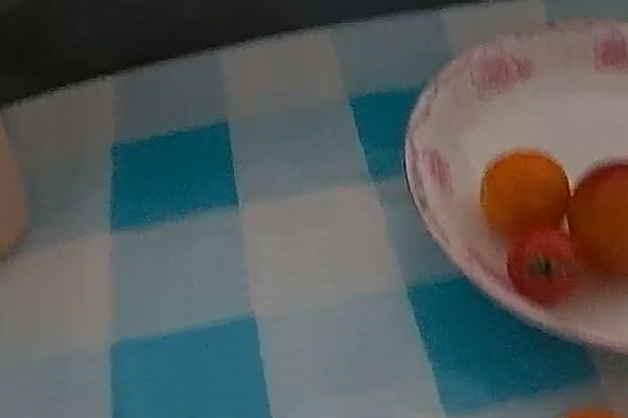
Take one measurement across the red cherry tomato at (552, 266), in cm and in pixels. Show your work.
Physical size ≈ 2.3 cm
Endpoints: (507, 266), (578, 266)
Size in the image = 578 − 507 = 71 px
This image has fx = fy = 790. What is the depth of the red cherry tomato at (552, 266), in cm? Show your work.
Depth = focal length × physical size ÷ size in the image = 790 × 2.3 ÷ 71 = 25.6 cm
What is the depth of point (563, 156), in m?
0.320
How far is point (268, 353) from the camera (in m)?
0.274
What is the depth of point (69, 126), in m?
0.345
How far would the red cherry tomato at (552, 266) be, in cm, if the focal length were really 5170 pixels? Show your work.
Depth = focal length × physical size ÷ size in the image = 5170 × 2.3 ÷ 71 = 167.5 cm
